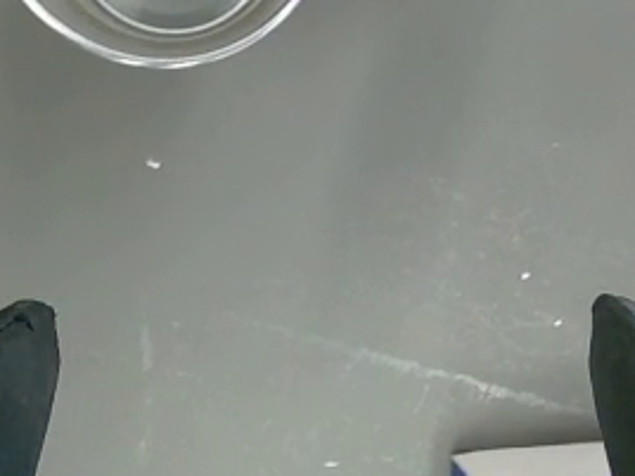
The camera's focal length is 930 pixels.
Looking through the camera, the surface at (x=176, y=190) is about 30cm away.
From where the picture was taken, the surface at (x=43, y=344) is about 15cm away.
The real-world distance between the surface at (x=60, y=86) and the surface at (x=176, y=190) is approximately 5cm.
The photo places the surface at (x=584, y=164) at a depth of 31cm.
